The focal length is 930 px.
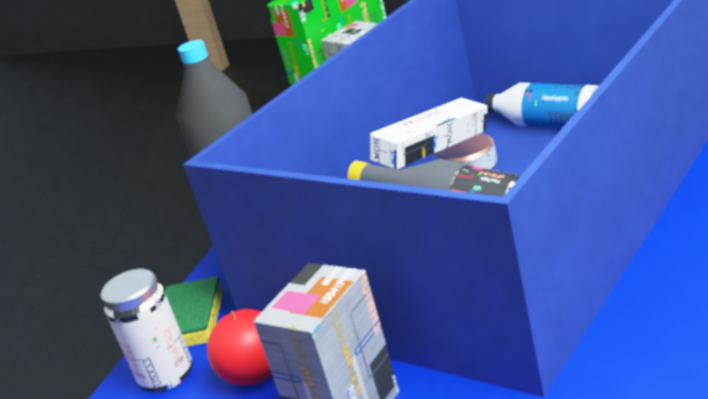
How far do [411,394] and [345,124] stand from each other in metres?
0.424

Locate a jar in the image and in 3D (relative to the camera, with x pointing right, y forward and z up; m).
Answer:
[147,331], at (-0.222, 1.010, -0.141)

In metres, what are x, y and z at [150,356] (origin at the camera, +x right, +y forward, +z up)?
(-0.221, 1.023, -0.170)

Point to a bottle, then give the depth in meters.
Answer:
(539, 103), 1.339 meters

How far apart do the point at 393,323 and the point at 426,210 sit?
6.60 inches

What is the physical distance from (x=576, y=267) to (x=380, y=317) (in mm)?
208

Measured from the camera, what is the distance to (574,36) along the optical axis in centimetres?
134.8

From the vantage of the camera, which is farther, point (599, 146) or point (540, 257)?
point (599, 146)

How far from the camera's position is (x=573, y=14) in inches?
52.37

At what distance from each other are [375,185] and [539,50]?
2.008 feet

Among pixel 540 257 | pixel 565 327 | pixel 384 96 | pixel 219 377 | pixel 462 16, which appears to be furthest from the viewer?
pixel 462 16

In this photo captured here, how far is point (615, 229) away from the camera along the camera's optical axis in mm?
1003

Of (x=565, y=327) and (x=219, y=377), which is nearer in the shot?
(x=565, y=327)

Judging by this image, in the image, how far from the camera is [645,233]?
3.543 ft

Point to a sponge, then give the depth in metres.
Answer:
[195, 307], 1.144 metres

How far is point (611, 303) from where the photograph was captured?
39.15 inches

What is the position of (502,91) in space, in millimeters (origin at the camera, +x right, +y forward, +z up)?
(235, 1472, 171)

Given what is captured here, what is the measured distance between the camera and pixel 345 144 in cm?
124.8

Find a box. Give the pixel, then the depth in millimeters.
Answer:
[427, 133], 1140 millimeters

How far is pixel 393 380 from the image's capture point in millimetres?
944

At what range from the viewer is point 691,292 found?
97.8 centimetres
